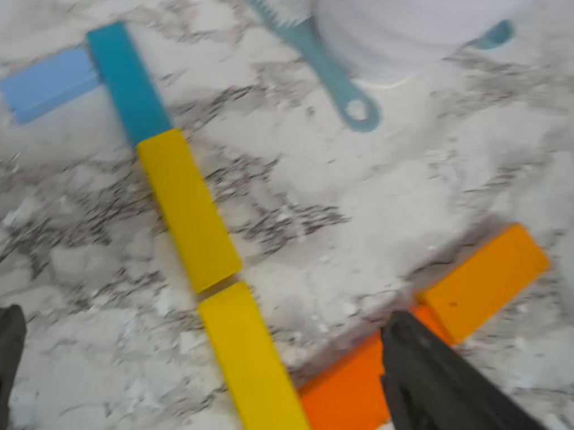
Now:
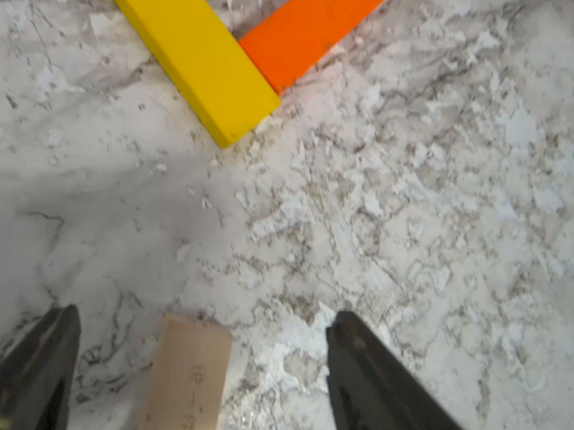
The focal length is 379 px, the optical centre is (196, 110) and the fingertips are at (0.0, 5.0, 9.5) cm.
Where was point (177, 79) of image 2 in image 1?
[242, 419]
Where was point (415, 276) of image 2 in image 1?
out of view
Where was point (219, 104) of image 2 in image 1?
out of view
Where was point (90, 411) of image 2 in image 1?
out of view
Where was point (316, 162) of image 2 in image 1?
out of view
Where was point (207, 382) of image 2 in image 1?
out of view
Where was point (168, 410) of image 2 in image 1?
out of view
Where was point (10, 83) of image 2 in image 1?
[110, 390]
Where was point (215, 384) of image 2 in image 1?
out of view
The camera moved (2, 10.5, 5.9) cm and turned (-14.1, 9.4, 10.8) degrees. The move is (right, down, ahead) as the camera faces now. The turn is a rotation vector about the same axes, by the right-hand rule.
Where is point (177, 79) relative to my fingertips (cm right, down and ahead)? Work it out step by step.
Match in image 1: (242, 419)
Lens distortion: small, but non-square pixels can throw off triangulation
Estimated depth ≈ 16.1 cm
Right of the camera = (x − centre x) × depth ÷ focal length = (177 − 196) × 16.1 ÷ 379 = -0.8 cm
Down from the camera = (y − centre y) × depth ÷ focal length = (79 − 110) × 16.1 ÷ 379 = -1.3 cm
From the fingertips = (right, down, depth) − fingertips = (-0.8, -1.3, 16.1) − (0.0, 5.0, 9.5) = (-0.8, -6.3, 6.6) cm
Between the fingers? no
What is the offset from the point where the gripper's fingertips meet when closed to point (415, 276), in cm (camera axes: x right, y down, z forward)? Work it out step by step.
Match in image 1: out of view, so can't triangulate
Estimated depth ≈ 16.9 cm
Right of the camera ≈ 9.8 cm
Down from the camera ≈ 6.9 cm
From the fingertips = (right, down, depth) − fingertips = (9.8, 6.9, 16.9) − (0.0, 5.0, 9.5) = (9.8, 1.9, 7.4) cm
Between the fingers? no
